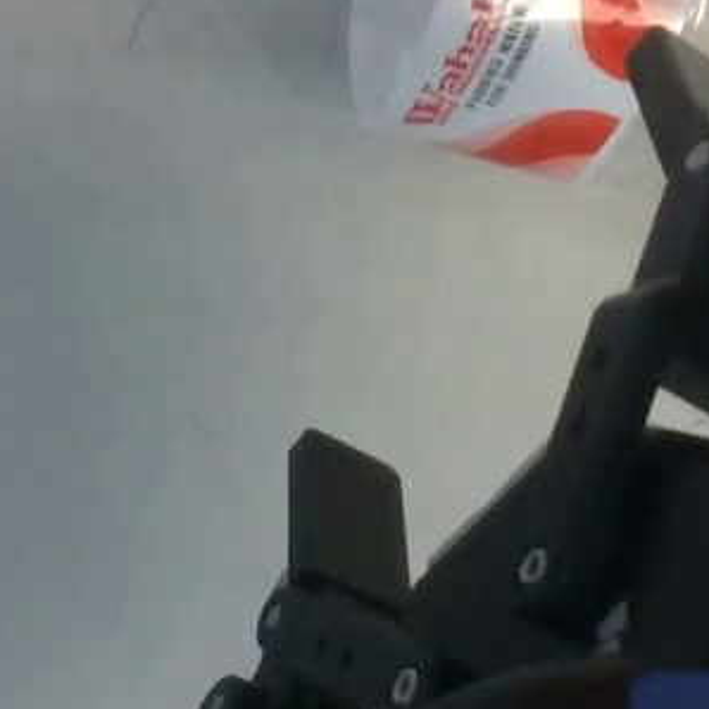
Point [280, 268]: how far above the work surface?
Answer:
0.0 centimetres
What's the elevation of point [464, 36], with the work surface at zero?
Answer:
6.7 centimetres
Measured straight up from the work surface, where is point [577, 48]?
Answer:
6.6 centimetres
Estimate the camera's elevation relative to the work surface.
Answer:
31.8 centimetres
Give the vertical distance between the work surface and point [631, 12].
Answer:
6.4 centimetres
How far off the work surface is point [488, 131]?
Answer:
6.3 centimetres
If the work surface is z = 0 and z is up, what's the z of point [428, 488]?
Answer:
0.0 centimetres
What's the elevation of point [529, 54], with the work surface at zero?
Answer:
6.7 centimetres
